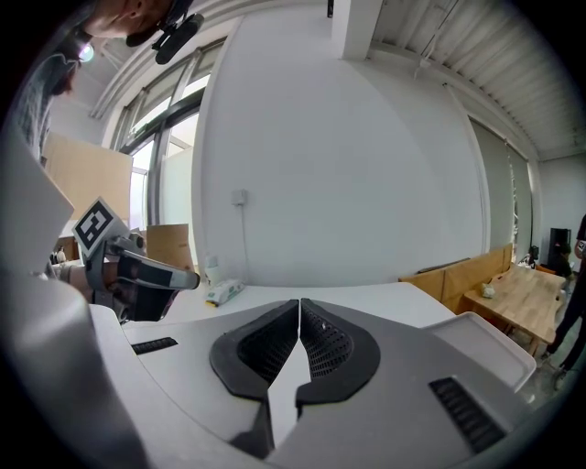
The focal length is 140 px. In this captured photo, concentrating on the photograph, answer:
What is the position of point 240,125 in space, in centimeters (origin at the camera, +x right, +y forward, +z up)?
(-37.9, 72.7, 71.2)

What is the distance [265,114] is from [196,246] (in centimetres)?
98.6

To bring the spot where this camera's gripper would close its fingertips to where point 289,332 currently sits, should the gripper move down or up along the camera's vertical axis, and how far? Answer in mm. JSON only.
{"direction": "down", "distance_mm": 18}

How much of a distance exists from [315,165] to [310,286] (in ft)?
2.233

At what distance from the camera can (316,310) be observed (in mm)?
88

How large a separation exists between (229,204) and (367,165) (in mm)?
843

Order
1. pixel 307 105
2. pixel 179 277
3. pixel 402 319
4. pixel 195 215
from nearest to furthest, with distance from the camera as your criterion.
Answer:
pixel 179 277, pixel 402 319, pixel 307 105, pixel 195 215

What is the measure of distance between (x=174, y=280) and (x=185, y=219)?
4.768ft

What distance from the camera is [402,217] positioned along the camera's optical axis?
689mm

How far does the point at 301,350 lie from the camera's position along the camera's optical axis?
28.7 centimetres

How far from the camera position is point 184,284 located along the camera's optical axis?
138 mm

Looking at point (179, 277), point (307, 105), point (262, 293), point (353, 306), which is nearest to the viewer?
point (179, 277)

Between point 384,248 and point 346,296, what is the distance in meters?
0.382

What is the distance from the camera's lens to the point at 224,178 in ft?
2.528

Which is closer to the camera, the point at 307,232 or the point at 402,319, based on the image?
the point at 402,319

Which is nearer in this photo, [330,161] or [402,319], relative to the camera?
[402,319]

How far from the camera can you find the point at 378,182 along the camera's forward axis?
687 millimetres

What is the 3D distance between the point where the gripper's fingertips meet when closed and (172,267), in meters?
0.151

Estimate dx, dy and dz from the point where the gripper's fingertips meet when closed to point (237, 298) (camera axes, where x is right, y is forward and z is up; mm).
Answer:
(-272, 464, -244)

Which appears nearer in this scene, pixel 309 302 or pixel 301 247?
pixel 309 302

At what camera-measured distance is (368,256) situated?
28.37 inches

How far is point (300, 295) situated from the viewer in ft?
1.896

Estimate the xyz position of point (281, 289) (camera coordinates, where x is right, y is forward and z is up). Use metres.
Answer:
(-0.083, 0.658, -0.277)

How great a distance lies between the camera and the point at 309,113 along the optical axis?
0.682m

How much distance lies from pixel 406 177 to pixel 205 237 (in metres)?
1.319

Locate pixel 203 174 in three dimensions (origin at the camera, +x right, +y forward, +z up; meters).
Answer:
(-0.639, 0.784, 0.400)

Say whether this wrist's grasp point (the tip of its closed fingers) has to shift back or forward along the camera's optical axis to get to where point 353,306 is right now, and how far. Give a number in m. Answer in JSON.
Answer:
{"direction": "forward", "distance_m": 0.345}
